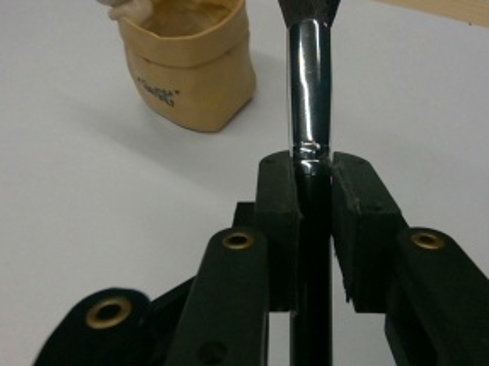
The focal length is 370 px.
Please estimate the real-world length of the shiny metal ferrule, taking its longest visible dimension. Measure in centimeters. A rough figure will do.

about 4 cm

